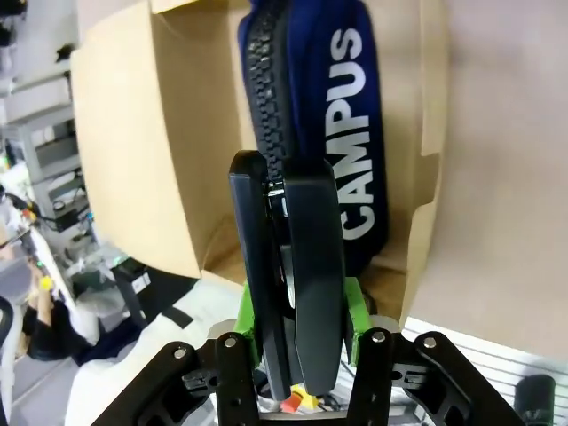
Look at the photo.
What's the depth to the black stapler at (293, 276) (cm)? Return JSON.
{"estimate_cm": 11}
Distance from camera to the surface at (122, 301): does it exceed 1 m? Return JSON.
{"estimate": true}
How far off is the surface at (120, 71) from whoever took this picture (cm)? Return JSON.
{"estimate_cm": 23}
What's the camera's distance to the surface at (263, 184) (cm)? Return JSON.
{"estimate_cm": 11}
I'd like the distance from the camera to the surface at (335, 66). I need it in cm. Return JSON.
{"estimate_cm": 18}
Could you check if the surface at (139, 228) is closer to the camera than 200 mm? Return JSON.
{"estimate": false}
